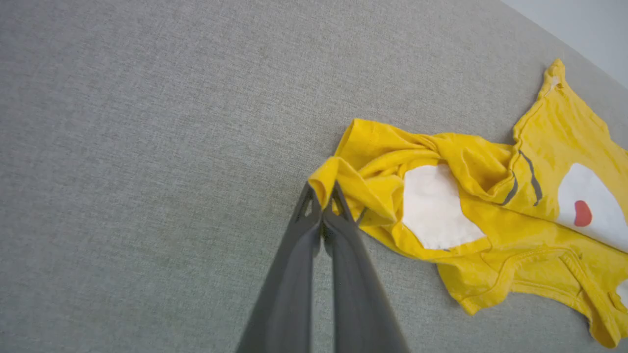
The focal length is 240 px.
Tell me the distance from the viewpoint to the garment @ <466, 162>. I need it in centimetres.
Looks like 17.2 cm.

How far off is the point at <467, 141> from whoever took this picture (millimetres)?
Estimated at 173 mm.

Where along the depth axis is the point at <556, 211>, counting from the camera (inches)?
I'd estimate 7.3 in.

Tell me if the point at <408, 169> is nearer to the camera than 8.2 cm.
no

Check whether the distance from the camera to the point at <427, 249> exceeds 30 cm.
no

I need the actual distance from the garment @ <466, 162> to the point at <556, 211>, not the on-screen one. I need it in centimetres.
9.5 cm or so.

